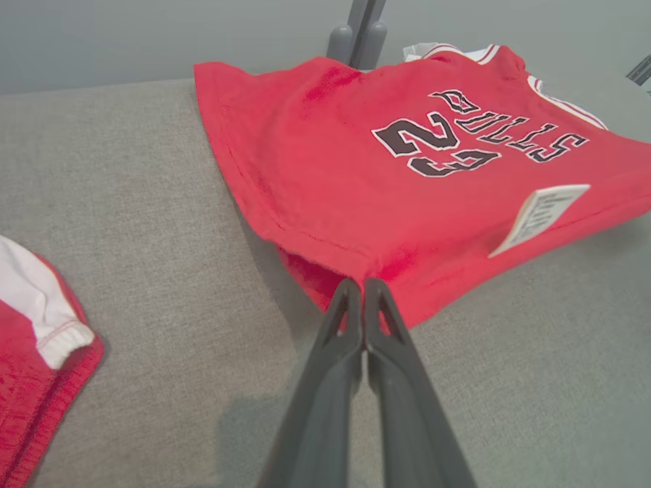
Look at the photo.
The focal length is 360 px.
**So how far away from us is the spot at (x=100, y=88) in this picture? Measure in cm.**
31.5 cm

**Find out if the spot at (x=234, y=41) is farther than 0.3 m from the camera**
yes

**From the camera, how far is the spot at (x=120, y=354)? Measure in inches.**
8.2 in

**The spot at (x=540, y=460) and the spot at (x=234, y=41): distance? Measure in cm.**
65.8 cm

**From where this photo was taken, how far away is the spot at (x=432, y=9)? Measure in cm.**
65.6 cm

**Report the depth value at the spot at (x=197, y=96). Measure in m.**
0.309 m

